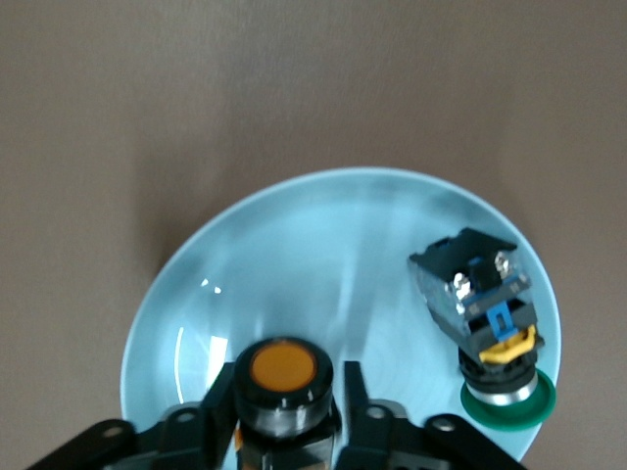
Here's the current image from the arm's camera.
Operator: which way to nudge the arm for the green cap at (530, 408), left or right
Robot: right
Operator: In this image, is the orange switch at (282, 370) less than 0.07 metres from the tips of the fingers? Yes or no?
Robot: yes
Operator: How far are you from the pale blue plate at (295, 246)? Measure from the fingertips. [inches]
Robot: 2.4
